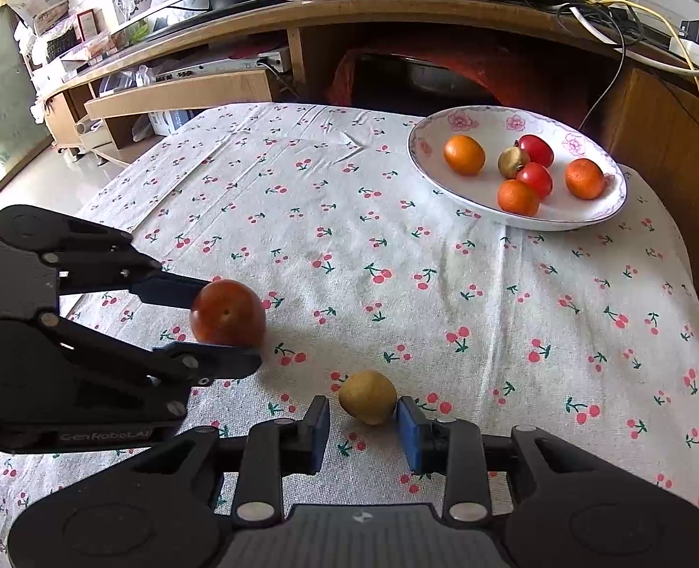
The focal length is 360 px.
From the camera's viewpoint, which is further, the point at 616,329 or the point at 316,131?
the point at 316,131

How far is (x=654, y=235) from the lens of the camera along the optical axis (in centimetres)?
22.3

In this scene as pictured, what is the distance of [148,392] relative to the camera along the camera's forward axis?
0.358 ft

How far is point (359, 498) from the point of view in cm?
13.8

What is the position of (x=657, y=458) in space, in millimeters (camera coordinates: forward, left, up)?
(114, -153, -83)

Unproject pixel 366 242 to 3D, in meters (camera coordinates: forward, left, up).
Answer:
(0.247, -0.012, 0.028)

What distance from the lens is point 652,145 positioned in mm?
275

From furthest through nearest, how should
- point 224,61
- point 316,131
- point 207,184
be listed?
point 224,61 > point 316,131 > point 207,184

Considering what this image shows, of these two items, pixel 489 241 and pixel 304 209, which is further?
pixel 304 209

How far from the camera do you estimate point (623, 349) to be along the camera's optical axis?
165 millimetres

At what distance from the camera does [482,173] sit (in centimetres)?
27.7

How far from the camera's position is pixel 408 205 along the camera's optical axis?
0.27 m

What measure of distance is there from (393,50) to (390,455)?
47.9cm

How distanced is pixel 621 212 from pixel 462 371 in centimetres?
21.7

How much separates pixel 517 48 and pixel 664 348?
0.44 m

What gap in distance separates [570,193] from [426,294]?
163mm

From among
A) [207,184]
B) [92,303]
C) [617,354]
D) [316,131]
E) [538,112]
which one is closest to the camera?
[617,354]

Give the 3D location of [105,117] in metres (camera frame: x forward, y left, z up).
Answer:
(0.677, 0.604, 0.427)

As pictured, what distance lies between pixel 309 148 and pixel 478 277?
21.5cm

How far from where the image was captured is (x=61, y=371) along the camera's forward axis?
8.7 centimetres

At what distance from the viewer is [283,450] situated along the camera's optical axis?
0.09 m

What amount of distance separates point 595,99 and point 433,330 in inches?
19.74

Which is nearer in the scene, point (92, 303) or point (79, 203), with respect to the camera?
point (92, 303)
